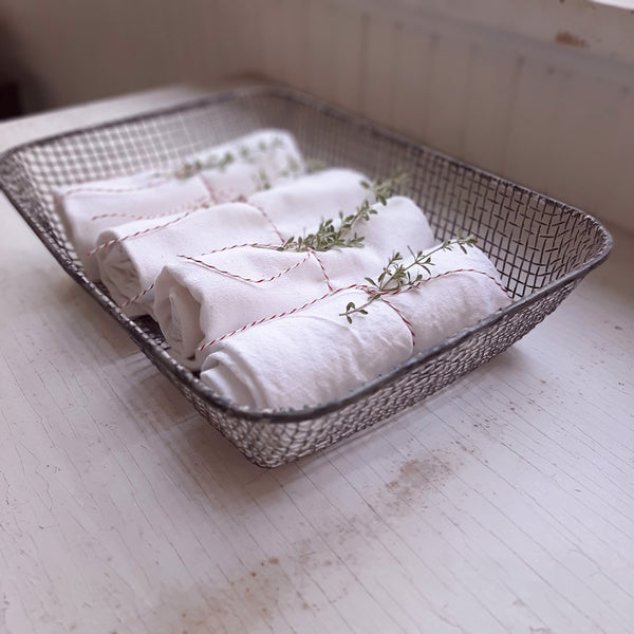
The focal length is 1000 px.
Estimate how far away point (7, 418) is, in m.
0.674
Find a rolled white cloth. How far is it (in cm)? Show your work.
Position in the image: (355, 347)
Endpoints: (211, 387), (499, 281)
Apparent size = √((499 - 211)² + (387 - 281)²) = 307 px
Actual size ≈ 19.2 cm
Depth = focal length · actual size / apparent size = 1000 · 19.2 / 307 = 62.5 cm
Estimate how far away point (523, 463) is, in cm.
64.0
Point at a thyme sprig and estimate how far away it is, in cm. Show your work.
Position in the image: (404, 274)
Endpoints: (339, 314), (471, 236)
Apparent size = √((471 - 339)² + (314 - 236)²) = 153 px
Actual size ≈ 10.3 cm
Depth = focal length · actual size / apparent size = 1000 · 10.3 / 153 = 67.3 cm
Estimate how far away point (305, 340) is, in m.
0.618
